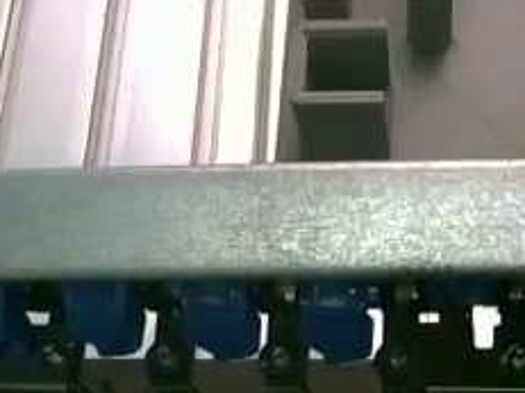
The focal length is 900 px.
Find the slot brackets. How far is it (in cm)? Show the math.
Position in the image: (251, 323)
Opposite edges: (185, 321), (260, 321)
Apparent span = 260 − 185 = 75 px
Real span ≈ 1.2 cm
Distance = focal length × real span / apparent span = 900 × 1.2 / 75 = 14.4 cm
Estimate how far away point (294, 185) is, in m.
0.12
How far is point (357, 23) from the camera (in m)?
0.28
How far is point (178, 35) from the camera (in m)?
0.34
